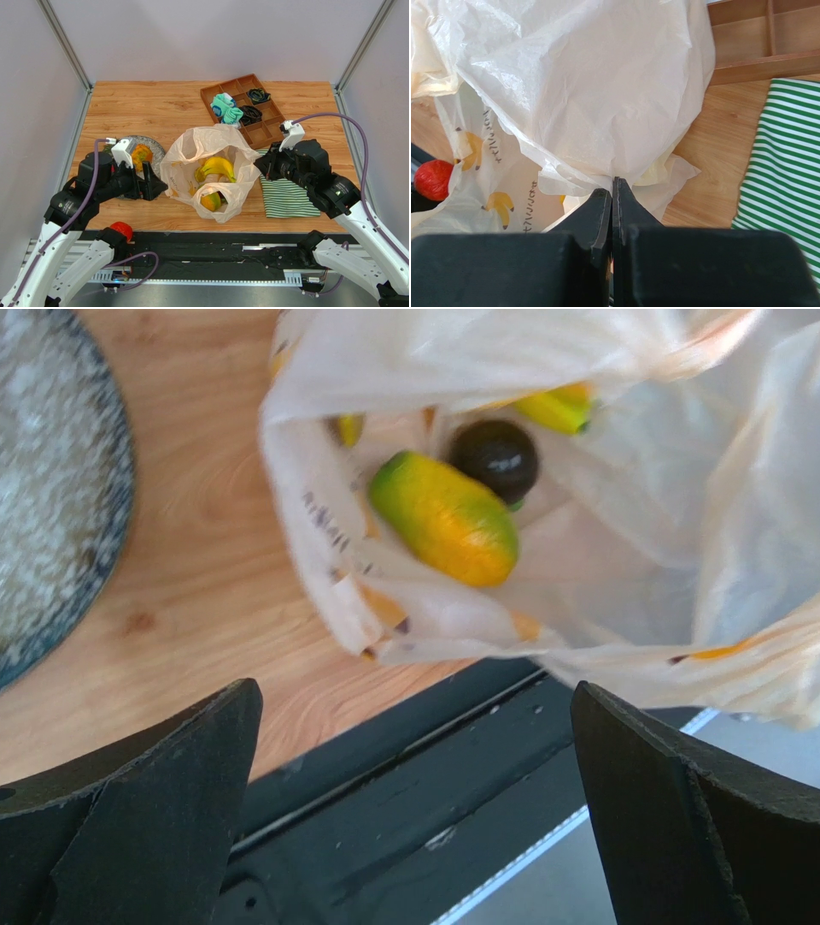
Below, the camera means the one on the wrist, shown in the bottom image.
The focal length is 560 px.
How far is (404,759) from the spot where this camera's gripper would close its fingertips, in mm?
261

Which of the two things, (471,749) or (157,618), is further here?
(471,749)

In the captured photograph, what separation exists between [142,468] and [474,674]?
26.4 cm

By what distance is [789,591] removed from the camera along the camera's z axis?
271 millimetres

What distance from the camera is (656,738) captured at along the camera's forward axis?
99mm

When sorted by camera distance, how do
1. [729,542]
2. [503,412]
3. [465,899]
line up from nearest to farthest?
[729,542] < [503,412] < [465,899]

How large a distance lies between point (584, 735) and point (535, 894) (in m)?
0.368

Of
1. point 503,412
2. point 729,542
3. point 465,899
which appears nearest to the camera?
point 729,542

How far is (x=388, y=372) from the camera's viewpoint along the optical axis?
0.739 ft

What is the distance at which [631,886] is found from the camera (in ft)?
0.344

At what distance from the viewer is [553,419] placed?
35.4 centimetres

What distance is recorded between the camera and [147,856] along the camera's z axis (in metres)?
0.086

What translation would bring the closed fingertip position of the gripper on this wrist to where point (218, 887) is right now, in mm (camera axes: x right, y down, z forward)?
(-42, 37, -32)

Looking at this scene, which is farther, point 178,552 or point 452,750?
point 452,750

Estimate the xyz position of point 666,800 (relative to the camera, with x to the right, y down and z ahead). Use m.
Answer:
(0.042, 0.030, 0.090)

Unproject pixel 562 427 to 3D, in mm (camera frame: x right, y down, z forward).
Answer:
(97, -122, 355)

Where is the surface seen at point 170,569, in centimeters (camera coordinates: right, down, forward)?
(-14.2, -2.8, 32.9)

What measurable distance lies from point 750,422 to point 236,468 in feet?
0.955

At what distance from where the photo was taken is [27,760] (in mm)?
294

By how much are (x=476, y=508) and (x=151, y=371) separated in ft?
0.681

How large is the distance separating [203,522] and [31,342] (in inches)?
4.78

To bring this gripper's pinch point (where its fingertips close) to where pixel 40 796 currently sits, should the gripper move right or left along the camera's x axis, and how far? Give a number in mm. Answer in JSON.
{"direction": "left", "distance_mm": 49}

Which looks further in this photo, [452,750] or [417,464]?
[452,750]

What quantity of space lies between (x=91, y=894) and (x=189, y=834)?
0.099 ft

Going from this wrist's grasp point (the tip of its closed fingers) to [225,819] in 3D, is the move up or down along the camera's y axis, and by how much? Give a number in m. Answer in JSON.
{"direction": "down", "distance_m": 0.023}

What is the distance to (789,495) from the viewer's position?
27.4 cm

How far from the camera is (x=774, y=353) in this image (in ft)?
0.866
